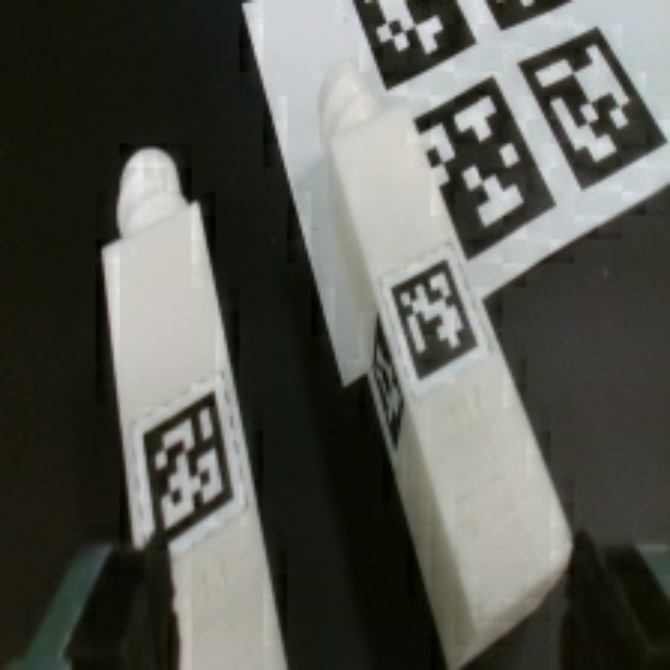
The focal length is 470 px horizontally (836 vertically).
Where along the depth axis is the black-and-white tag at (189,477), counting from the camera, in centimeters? It's roughly 12.5 centimetres from the lens.
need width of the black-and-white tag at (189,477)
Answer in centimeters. 2.6 centimetres wide.
